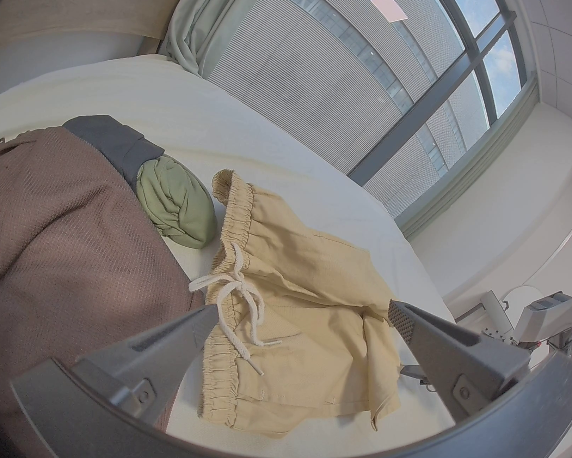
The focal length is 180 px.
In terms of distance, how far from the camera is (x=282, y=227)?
20.5 centimetres

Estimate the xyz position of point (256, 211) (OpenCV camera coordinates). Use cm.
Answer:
(-3.4, -1.9, 20.2)

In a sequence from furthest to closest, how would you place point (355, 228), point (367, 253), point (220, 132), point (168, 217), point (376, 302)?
point (355, 228)
point (367, 253)
point (220, 132)
point (376, 302)
point (168, 217)

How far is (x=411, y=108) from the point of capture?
1.05 metres

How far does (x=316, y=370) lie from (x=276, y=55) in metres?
1.28

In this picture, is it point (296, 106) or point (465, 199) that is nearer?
point (296, 106)

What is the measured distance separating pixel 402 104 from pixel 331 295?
1.54m

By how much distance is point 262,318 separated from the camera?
187 millimetres

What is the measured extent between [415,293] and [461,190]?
5.482ft

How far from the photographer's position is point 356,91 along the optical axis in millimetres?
963

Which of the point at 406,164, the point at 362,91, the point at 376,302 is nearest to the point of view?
the point at 376,302

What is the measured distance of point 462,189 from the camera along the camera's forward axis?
1375 mm

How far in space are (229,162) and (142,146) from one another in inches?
7.89

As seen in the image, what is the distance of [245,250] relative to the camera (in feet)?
0.66

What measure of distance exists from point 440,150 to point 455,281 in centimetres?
130.6

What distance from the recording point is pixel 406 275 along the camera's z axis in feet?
2.12

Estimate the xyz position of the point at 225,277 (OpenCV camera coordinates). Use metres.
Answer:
(-0.061, 0.049, 0.177)

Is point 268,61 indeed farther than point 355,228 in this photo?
Yes

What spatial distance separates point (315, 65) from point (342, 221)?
98.0cm

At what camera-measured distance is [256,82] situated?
2.862ft

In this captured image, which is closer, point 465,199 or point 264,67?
point 264,67

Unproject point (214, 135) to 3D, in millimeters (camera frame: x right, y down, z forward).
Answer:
(-180, -226, 403)

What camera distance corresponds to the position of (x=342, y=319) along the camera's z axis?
0.27 metres
